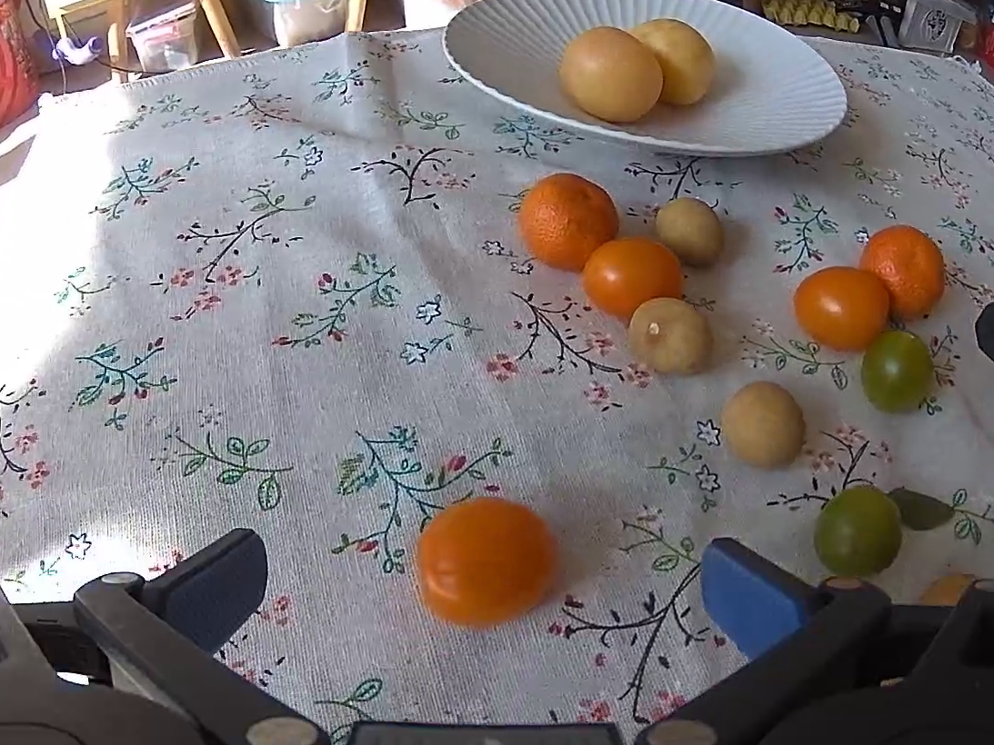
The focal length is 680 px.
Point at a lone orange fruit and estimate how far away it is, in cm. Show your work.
Location: (486, 559)
Opposite edges: (478, 497), (498, 625)
Size in pixels = sqrt((498 - 478)^2 + (625 - 497)^2) = 130 px
Physical size: about 3.1 cm
Depth = focal length * physical size / size in pixels = 680 * 3.1 / 130 = 16.2 cm
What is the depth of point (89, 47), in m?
0.936
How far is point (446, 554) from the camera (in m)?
0.154
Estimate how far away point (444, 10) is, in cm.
110.6
